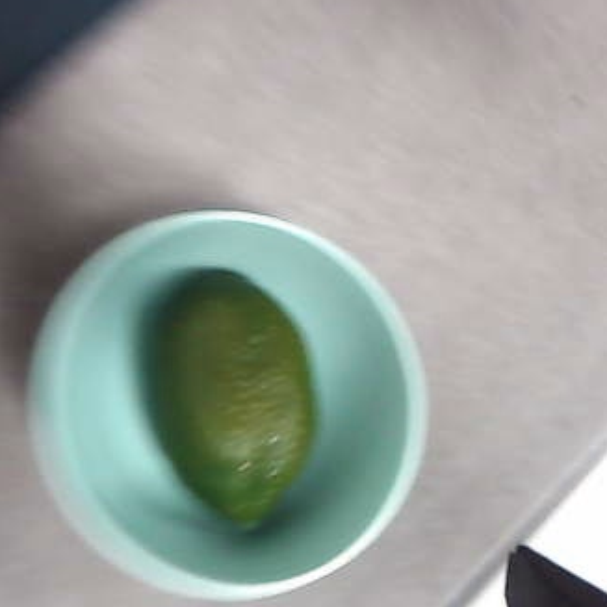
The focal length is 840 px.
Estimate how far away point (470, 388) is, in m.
0.34
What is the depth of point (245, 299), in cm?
28.6
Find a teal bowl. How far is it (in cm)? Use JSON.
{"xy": [130, 487], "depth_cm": 29.8}
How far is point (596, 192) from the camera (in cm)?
35.6
